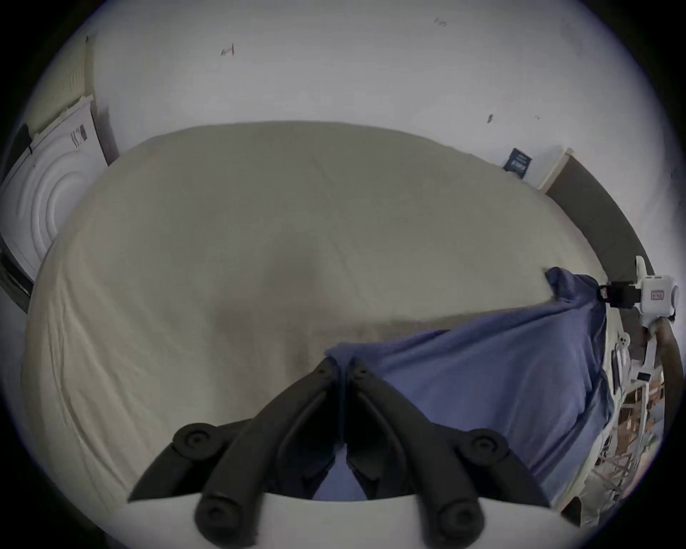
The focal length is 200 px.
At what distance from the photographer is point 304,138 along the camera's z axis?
1.343ft

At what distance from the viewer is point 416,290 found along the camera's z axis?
211mm

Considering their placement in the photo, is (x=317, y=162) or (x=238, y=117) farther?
(x=238, y=117)

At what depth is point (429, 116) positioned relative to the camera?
0.542 m

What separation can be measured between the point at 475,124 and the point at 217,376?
1.011 metres

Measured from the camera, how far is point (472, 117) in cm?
51.8

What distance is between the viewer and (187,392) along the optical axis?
11.9 centimetres

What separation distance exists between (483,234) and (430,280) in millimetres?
181

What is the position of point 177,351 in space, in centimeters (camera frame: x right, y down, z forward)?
(-15.1, 7.0, 13.5)

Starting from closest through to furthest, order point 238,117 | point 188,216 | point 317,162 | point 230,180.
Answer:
point 188,216, point 230,180, point 317,162, point 238,117

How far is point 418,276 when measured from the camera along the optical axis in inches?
8.69

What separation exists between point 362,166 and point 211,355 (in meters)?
0.376

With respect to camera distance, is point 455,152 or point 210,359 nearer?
point 210,359

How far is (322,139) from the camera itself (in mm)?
418

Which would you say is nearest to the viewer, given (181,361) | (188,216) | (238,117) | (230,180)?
(181,361)

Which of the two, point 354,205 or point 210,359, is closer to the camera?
point 210,359

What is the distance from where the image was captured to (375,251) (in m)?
0.231

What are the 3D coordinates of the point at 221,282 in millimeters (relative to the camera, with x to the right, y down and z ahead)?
(-122, 7, 180)

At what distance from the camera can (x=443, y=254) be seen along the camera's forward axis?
0.248 metres

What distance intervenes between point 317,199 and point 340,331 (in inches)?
7.30

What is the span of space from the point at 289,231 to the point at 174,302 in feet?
0.498

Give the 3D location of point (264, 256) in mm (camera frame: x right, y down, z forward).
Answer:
(-83, -20, 204)

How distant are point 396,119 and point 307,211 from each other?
1.980 ft
